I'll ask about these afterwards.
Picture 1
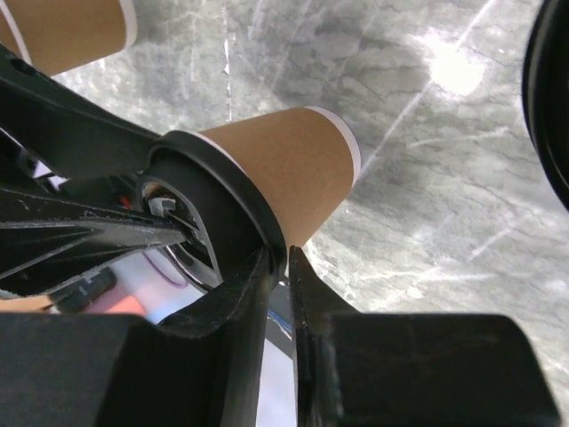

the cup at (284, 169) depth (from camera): 151 mm
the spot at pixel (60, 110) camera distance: 155 mm
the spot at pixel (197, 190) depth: 134 mm
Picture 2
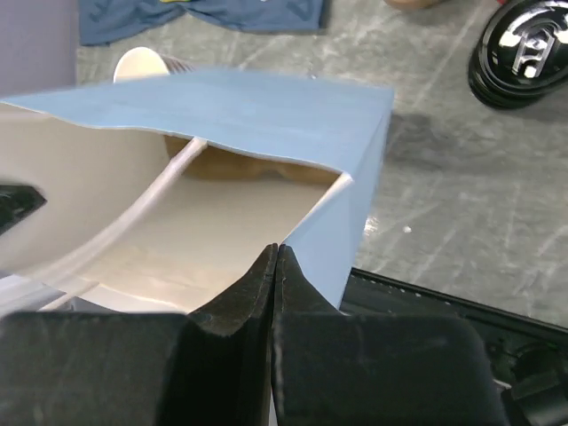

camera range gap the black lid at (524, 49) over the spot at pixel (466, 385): 280 mm
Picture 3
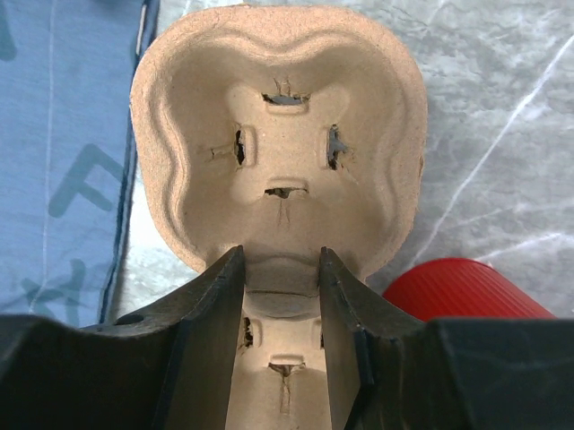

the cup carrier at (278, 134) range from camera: 167 mm
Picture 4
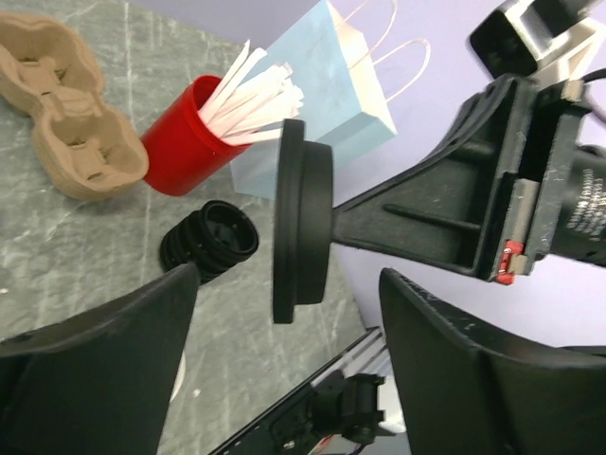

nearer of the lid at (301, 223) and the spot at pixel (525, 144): The lid at (301, 223)
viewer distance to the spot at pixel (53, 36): 434 mm
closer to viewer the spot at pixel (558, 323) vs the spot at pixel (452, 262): The spot at pixel (452, 262)
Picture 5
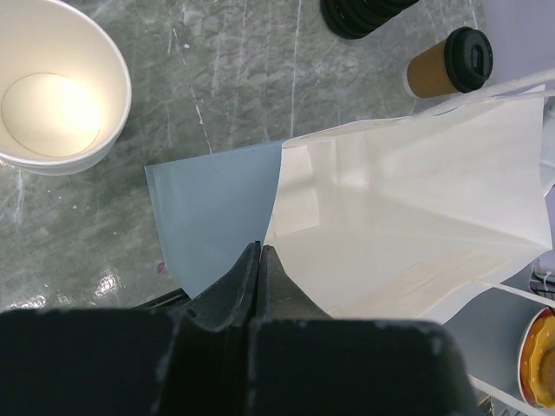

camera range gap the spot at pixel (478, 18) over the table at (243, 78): 219 mm
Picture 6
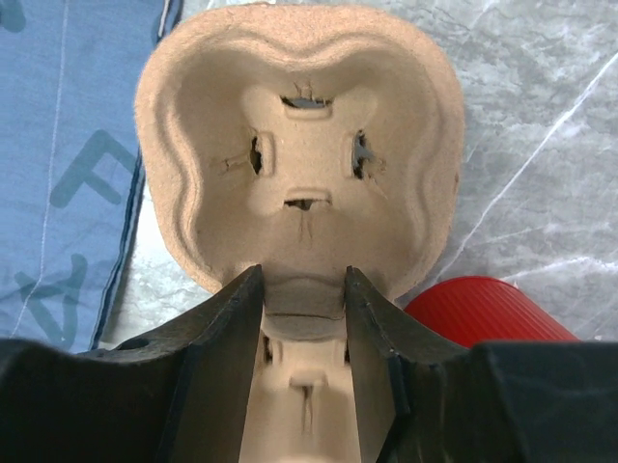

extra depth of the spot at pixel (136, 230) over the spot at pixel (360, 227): 70 mm
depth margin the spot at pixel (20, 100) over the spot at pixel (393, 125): 65 mm
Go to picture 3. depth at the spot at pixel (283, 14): 114 mm
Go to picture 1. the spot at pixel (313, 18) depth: 183 mm
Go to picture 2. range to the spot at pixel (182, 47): 574 mm
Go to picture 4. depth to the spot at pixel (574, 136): 165 mm
